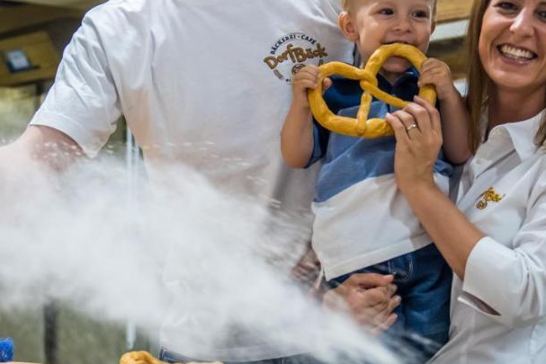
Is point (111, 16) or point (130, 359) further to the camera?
point (111, 16)

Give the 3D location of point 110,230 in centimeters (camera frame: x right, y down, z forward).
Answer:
(-43, 13, 287)

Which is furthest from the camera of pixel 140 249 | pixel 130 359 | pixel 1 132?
pixel 1 132

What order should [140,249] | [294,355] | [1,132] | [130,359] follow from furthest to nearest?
[1,132]
[140,249]
[294,355]
[130,359]

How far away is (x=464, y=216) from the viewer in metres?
2.05

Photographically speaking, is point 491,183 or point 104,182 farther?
point 104,182

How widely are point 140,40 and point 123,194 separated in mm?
700

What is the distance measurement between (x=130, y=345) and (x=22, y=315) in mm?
3153

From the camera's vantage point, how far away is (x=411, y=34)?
2335 millimetres

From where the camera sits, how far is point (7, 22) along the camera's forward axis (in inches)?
369

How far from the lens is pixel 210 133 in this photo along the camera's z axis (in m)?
2.38

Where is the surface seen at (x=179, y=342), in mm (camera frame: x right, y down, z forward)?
(-203, 348, 2352)

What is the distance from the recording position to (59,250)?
281cm

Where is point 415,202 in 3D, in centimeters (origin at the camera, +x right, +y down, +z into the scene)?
(27, 4, 207)

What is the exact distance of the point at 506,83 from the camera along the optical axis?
216 cm

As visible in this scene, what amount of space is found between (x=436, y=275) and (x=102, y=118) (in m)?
0.82

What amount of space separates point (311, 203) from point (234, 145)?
0.21 meters

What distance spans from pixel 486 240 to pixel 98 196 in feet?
4.05

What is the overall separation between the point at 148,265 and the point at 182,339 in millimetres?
427

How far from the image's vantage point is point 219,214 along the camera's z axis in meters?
2.42

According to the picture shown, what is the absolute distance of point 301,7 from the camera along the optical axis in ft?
7.98

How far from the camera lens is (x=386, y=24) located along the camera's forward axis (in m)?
2.30
